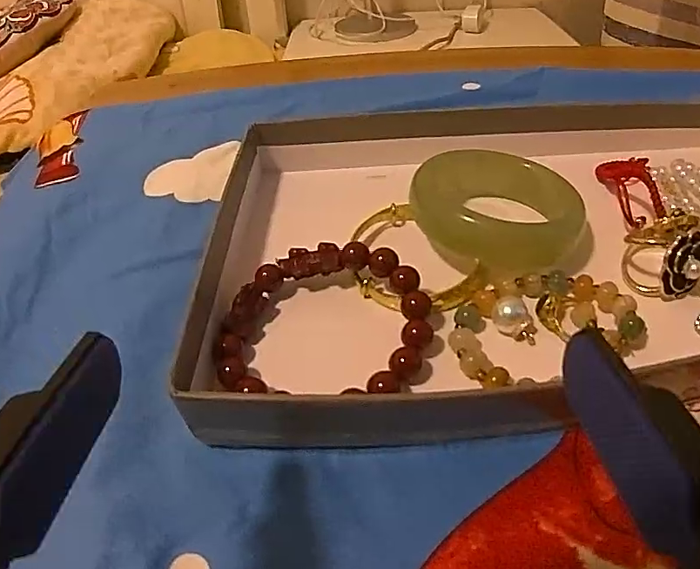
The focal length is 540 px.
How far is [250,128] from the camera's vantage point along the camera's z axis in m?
0.27

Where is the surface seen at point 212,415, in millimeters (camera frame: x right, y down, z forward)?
(-41, 41, 156)

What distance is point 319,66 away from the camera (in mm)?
398

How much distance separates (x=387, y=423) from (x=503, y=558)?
0.180ft

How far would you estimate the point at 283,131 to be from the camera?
10.77 inches

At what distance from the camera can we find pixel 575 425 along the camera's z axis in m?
0.17

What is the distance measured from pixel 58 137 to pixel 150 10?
0.67 m

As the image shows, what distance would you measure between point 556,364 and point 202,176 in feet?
0.69

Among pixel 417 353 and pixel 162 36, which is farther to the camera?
pixel 162 36

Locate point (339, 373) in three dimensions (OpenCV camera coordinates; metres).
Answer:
(-0.004, 0.032, 0.191)

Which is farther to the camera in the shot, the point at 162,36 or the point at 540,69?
the point at 162,36

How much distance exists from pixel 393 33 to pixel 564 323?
2.570 ft

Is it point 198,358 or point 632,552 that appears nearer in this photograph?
point 632,552

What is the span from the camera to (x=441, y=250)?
0.23 m

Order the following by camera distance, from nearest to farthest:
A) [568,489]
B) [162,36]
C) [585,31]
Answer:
[568,489], [162,36], [585,31]

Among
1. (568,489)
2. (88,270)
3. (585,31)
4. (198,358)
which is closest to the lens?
(568,489)

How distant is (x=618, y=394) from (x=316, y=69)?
368 mm

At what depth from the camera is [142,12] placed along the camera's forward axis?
33.48 inches

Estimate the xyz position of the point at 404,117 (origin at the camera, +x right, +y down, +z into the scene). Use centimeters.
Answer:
(2.9, -8.7, 26.9)

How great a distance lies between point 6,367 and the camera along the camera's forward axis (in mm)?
194

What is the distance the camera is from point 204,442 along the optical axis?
171 mm

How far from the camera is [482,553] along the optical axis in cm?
14.0

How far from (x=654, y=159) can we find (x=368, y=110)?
7.04 inches
